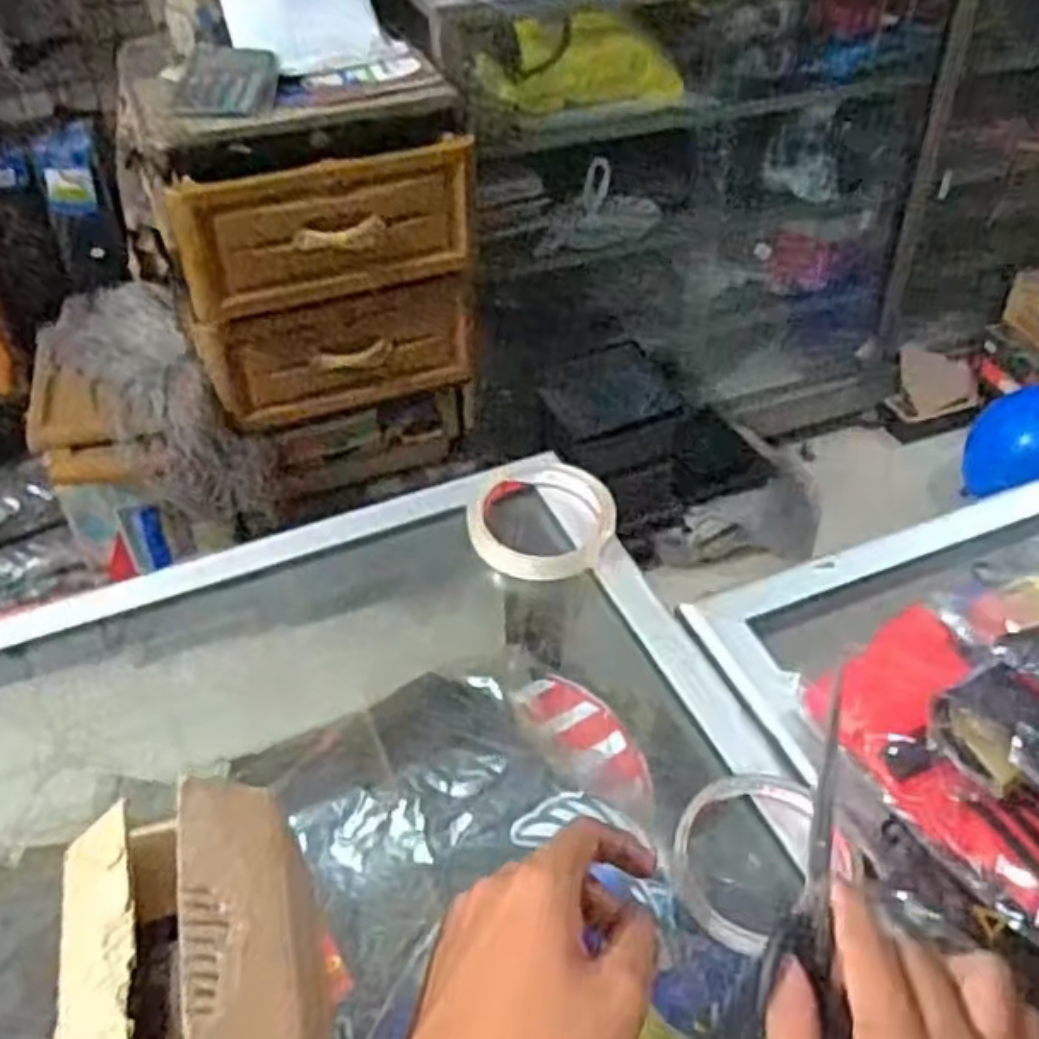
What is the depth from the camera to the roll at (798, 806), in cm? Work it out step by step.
Edges: (682, 904), (811, 795)
True size across the view ≈ 8.1 cm
Apparent size = √((811 − 682)² + (904 − 795)²) = 169 px
Focal length ≈ 1020 px
Distance from the camera = focal length × true size / apparent size = 1020 × 8.1 / 169 = 48.9 cm
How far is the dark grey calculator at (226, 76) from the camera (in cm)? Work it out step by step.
Edges: (177, 81), (278, 81)
True size across the view ≈ 13.6 cm
Apparent size = 278 − 177 = 101 px
Distance from the camera = focal length × true size / apparent size = 1020 × 13.6 / 101 = 137.3 cm
